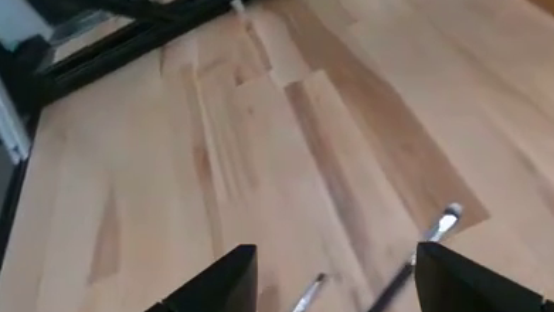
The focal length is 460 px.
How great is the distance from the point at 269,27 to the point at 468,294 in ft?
1.67

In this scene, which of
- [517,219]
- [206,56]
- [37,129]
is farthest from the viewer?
[37,129]

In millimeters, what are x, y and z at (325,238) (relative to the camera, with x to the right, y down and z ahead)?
(34, 58, 319)

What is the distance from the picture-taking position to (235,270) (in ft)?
0.28

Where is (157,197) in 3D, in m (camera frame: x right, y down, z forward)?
(-0.108, 0.038, 0.423)

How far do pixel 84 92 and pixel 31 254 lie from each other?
0.26 metres

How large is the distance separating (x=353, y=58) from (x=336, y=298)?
0.25 m

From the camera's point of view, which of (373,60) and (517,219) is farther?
(373,60)

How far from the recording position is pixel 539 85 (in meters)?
0.33

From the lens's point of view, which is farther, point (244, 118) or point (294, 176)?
point (244, 118)

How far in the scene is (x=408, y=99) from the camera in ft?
1.23

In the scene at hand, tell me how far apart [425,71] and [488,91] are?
6.0 centimetres

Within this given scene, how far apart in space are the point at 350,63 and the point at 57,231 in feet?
1.07

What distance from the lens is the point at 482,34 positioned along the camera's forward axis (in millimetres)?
394

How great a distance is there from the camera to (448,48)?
0.40 meters

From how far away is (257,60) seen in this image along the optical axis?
514mm

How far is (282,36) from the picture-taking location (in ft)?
1.73

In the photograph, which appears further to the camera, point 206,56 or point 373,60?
point 206,56

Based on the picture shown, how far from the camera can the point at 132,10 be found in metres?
0.61

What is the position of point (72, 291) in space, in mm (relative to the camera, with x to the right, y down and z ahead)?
(-169, 113, 384)

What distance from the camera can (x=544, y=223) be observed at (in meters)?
0.26

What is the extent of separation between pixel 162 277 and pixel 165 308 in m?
0.30

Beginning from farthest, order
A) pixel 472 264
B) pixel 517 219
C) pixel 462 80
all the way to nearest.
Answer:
pixel 462 80 → pixel 517 219 → pixel 472 264
